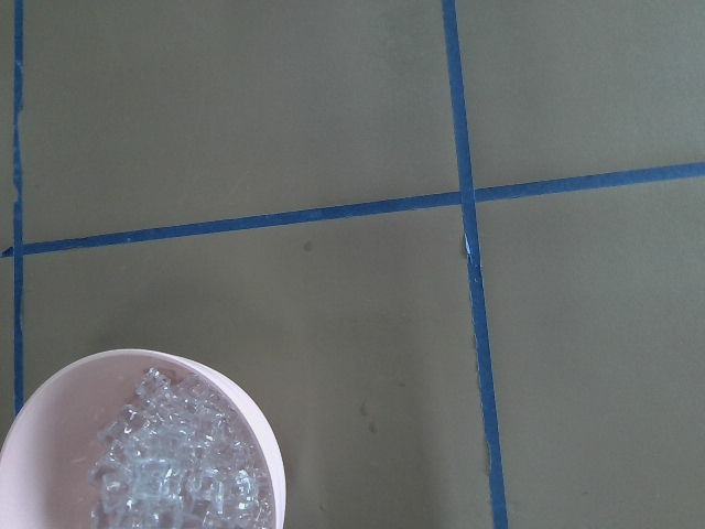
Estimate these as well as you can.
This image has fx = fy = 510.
Question: Is it point (x=154, y=52) or point (x=651, y=477) that's farther from the camera?
Answer: point (x=154, y=52)

Question: which one closer to camera, point (x=497, y=430) or point (x=99, y=301)?
Answer: point (x=497, y=430)

Question: How far into the scene is point (x=427, y=161), counting from the camera (centimetres)? Round it. Just the number.
Answer: 40

Question: Do you think point (x=307, y=335) or point (x=51, y=130) is closer to the camera?
Answer: point (x=307, y=335)

Question: how far between point (x=497, y=430) and point (x=154, y=52)
I need it in centimetres. Round it. Just the number.
Answer: 43

Question: I'm wondering how far point (x=307, y=335) is from point (x=427, y=161). I need it in centimetres. Round it. Just the number.
Answer: 17

Question: What's the distance between point (x=651, y=477) and point (x=51, y=130) (centimetres)? Round it. Just the number.
Answer: 57

